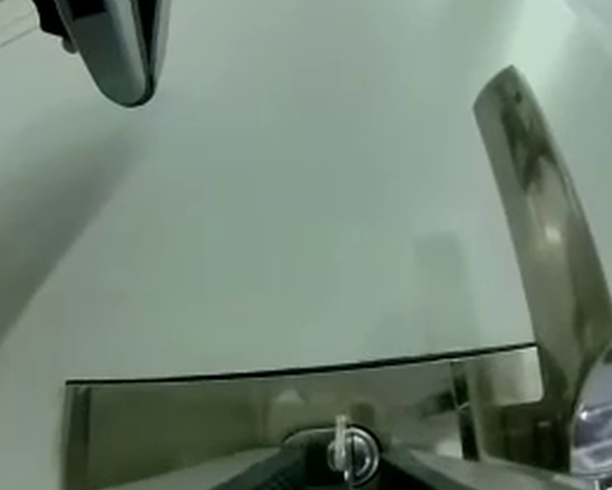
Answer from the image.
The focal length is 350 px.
From the surface at (153, 80) to the lever handle at (549, 256) it is 21.5 cm.
From the steel lock plate at (174, 420) to the surface at (500, 45) it is 32.3 cm.
From the surface at (495, 207) to the surface at (174, 308) it is 17.3 cm.
From the surface at (216, 376) to the surface at (315, 345) it is 4.7 cm.
The depth of the surface at (315, 345) is 15.2 cm.
From the viewpoint of this photo, the surface at (174, 308) is 17.1 cm away.
